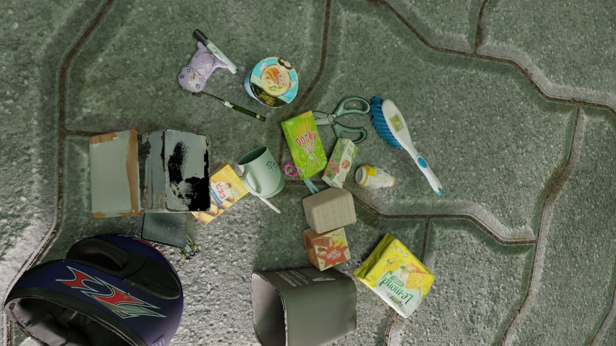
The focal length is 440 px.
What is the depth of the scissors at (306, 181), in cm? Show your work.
Edge pixels: (284, 165), (316, 192)
Actual span across the view ≈ 11.2 cm
Span in the image = √((316 − 284)² + (192 − 165)²) = 42 px
Depth = focal length × actual span ÷ span in the image = 440 × 11.2 ÷ 42 = 117.3 cm
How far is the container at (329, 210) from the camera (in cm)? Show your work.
Edge pixels: (305, 217), (353, 201)
Actual span across the view ≈ 13.2 cm
Span in the image = √((353 − 305)² + (217 − 201)²) = 51 px
Depth = focal length × actual span ÷ span in the image = 440 × 13.2 ÷ 51 = 113.9 cm
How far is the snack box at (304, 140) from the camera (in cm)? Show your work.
Edge pixels: (295, 116), (315, 173)
Actual span across the view ≈ 15.6 cm
Span in the image = √((315 − 295)² + (173 − 116)²) = 60 px
Depth = focal length × actual span ÷ span in the image = 440 × 15.6 ÷ 60 = 114.4 cm
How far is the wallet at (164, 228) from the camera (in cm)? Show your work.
Edge pixels: (141, 230), (186, 230)
Actual span across the view ≈ 10.1 cm
Span in the image = 186 − 141 = 45 px
Depth = focal length × actual span ÷ span in the image = 440 × 10.1 ÷ 45 = 98.8 cm
